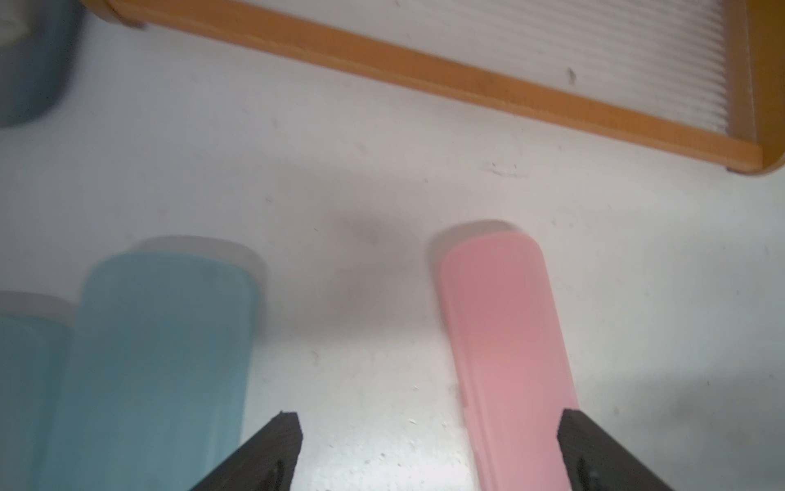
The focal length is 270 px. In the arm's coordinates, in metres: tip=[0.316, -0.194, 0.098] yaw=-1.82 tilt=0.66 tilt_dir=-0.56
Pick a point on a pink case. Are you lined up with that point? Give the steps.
Pink case: pixel (494, 285)
Going straight down, the gripper lands at: (386, 367)
Offset right in the picture ~ 0.079 m
Offset up in the picture ~ 0.051 m
Picture right, in the arm's axes = (cos(yaw), sin(yaw)) = (cos(-1.82), sin(-1.82)) = (-0.247, -0.969)
Picture up, in the arm's axes = (-sin(yaw), cos(yaw)) = (0.969, -0.247)
Move = offset right * picture right + offset up * picture up = 0.079 * (-0.247, -0.969) + 0.051 * (0.969, -0.247) = (0.030, -0.089) m
Target = tip + move = (0.316, -0.194) + (0.030, -0.089) = (0.346, -0.283) m
Length of the move = sqrt(0.030**2 + (-0.089)**2) = 0.094 m
Lined up (within 0.02 m)? 0.094 >= 0.02, so no
